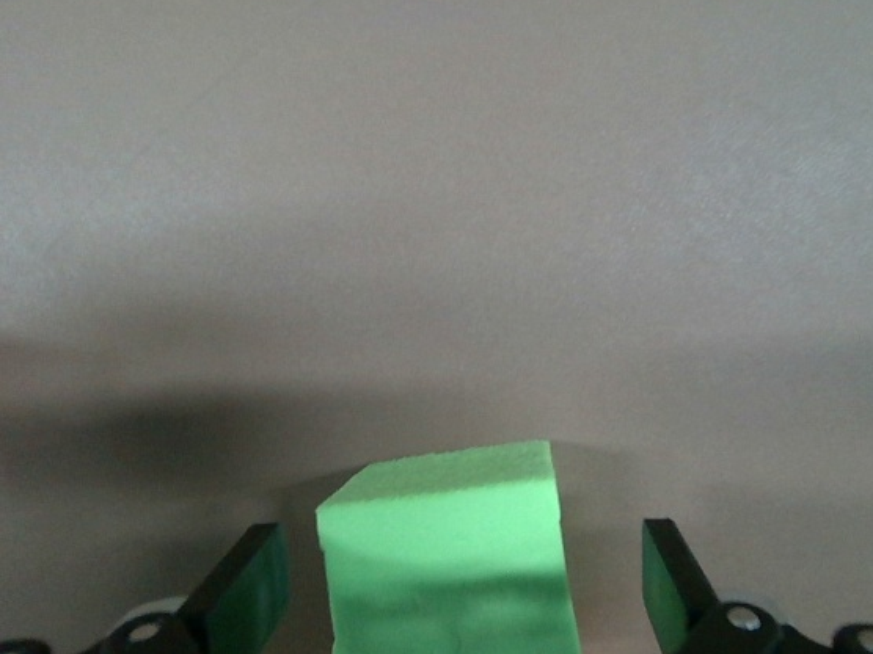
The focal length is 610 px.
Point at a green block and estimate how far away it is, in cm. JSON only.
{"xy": [445, 557], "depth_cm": 13.8}
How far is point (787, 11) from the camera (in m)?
0.206
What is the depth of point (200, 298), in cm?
20.4
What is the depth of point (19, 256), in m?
0.205
